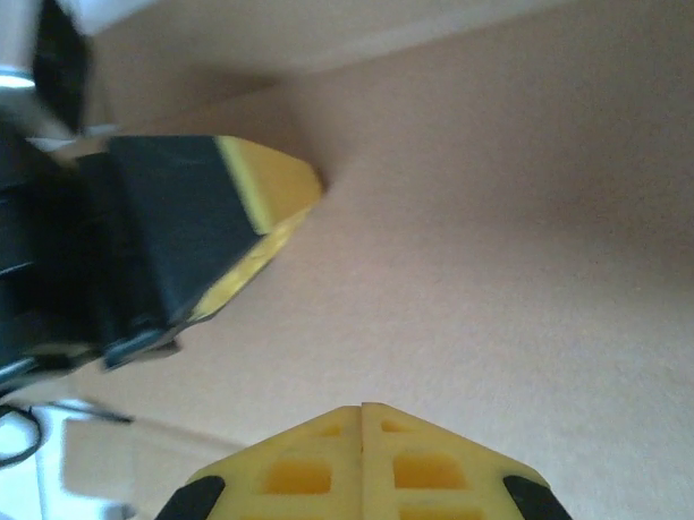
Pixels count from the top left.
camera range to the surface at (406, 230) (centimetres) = 16
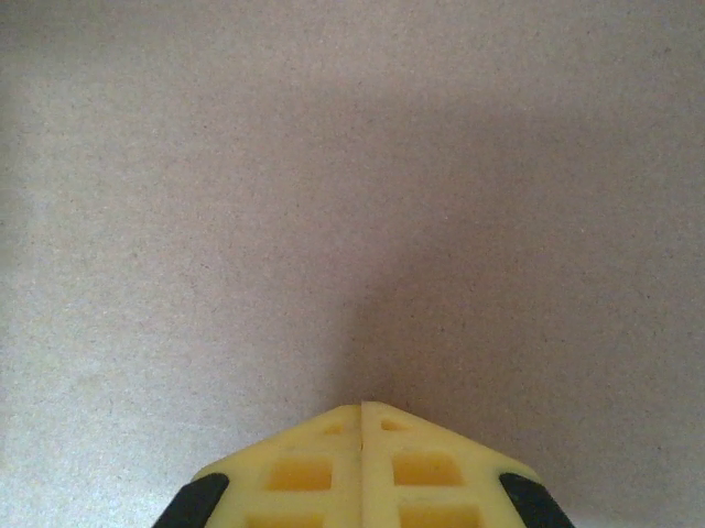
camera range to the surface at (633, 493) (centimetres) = 9
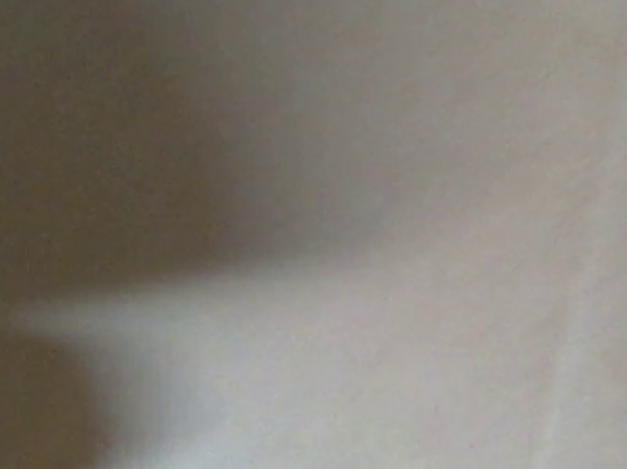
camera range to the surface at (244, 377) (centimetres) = 12
